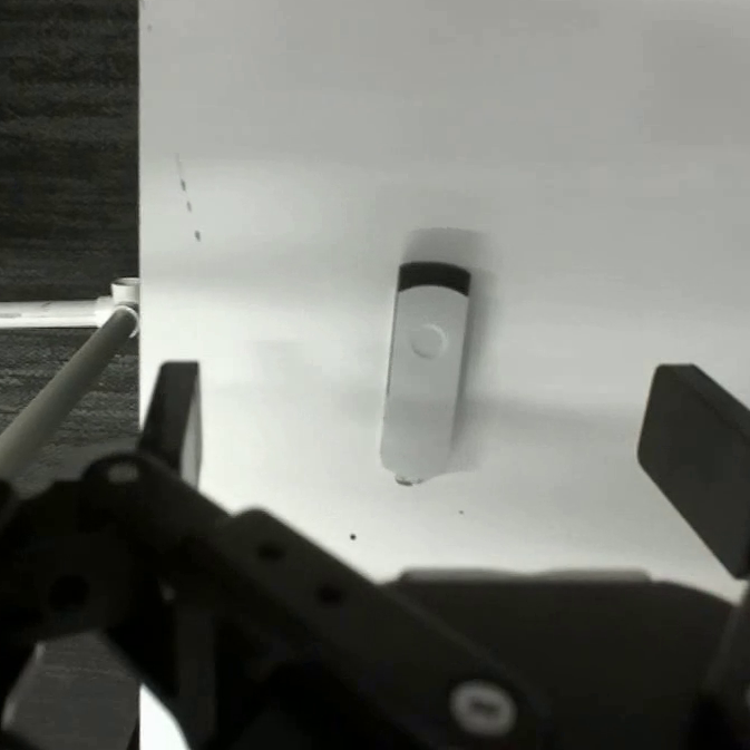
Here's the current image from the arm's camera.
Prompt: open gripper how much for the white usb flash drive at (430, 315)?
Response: 0.018m

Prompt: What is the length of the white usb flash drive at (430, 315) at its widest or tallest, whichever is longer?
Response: 0.057m

